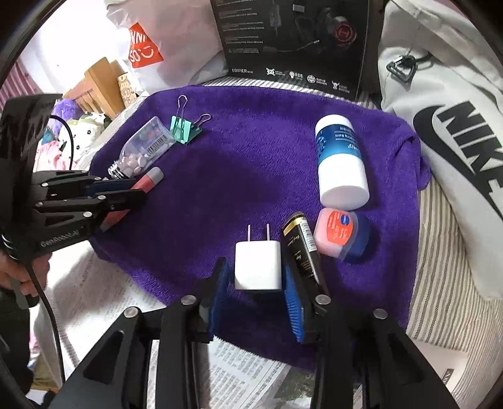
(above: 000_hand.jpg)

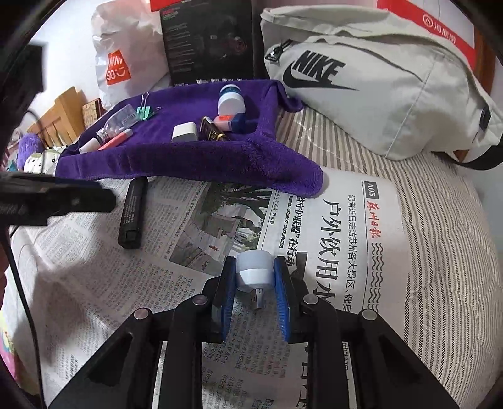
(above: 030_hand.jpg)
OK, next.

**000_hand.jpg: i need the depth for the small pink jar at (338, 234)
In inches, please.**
4.3 in

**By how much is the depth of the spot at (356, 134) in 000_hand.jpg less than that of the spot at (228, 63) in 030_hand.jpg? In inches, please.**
5.9 in

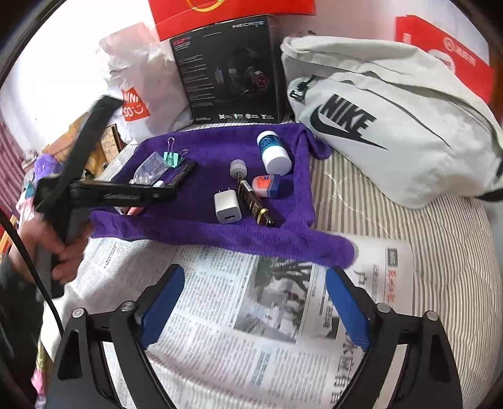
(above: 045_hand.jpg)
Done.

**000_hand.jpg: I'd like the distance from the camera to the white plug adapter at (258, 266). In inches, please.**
4.1 in

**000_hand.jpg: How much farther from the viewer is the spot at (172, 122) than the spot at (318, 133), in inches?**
2.1 in

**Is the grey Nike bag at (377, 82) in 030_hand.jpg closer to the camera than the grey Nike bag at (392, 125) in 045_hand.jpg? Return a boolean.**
True

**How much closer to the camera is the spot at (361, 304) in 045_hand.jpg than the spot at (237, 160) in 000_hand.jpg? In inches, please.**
4.0 in

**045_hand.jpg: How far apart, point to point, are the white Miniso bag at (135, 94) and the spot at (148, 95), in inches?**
1.2 in

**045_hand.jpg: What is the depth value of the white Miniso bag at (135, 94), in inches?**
11.2 in

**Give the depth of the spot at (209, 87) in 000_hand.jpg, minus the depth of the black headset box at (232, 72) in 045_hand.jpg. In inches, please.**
-4.1 in

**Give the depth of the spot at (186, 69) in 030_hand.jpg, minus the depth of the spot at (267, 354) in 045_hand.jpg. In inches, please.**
7.3 in

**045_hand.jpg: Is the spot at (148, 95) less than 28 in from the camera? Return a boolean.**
True

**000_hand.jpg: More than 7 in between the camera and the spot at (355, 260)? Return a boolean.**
False

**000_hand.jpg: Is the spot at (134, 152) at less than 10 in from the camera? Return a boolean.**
True

